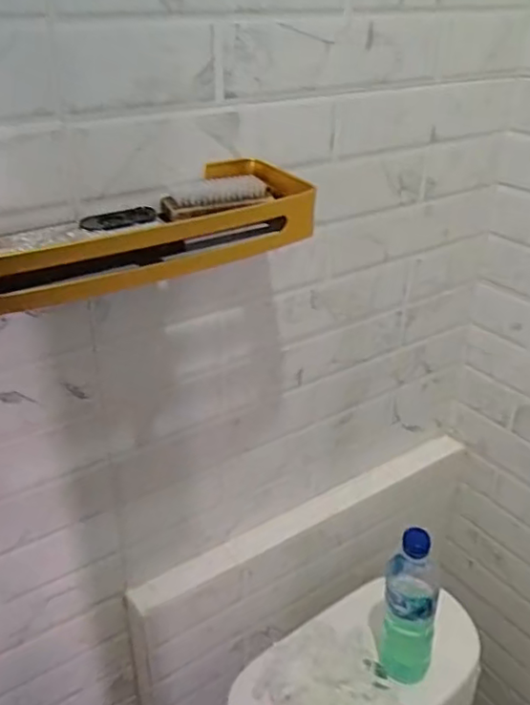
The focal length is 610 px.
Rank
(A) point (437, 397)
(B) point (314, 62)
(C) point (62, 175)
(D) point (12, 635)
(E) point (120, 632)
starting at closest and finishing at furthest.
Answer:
(C) point (62, 175), (B) point (314, 62), (D) point (12, 635), (E) point (120, 632), (A) point (437, 397)

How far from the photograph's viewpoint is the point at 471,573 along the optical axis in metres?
1.16

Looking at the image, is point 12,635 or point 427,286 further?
point 427,286

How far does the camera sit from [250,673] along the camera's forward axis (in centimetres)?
83.3

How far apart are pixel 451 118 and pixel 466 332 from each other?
36.0 centimetres

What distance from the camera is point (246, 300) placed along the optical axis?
2.333 ft

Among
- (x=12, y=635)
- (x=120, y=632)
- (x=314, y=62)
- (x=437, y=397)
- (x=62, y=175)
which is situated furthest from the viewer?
(x=437, y=397)

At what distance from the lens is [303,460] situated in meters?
0.89

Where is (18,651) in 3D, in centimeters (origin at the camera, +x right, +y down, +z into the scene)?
(-29.8, 35.9, 76.3)

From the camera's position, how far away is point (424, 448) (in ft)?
3.47

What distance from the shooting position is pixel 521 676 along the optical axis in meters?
1.13

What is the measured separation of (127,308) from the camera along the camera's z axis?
618 millimetres

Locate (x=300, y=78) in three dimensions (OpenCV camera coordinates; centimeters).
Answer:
(3.6, -28.0, 60.4)

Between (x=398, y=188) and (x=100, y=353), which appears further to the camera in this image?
(x=398, y=188)

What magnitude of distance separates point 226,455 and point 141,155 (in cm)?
40.8

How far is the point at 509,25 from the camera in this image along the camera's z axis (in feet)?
2.35

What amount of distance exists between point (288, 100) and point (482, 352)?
23.05 inches

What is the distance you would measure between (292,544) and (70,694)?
36.0 centimetres

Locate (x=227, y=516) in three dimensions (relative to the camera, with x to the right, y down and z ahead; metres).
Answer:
(-0.051, 0.224, 0.855)

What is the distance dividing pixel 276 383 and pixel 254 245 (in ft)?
0.97

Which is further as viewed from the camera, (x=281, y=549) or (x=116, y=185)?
(x=281, y=549)

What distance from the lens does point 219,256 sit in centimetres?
51.0

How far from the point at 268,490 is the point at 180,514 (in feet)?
0.44
